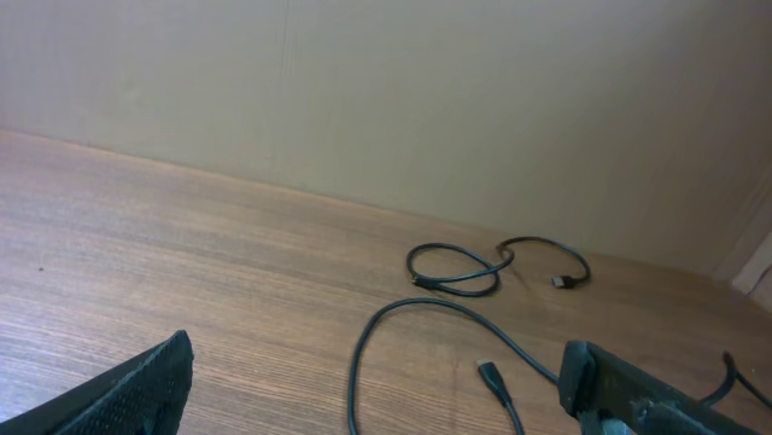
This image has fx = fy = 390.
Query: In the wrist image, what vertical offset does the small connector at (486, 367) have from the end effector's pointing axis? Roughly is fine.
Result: Down: 20 cm.
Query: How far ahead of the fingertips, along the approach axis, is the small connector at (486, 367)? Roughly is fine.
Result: Roughly 19 cm.
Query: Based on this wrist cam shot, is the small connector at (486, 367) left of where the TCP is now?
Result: No.
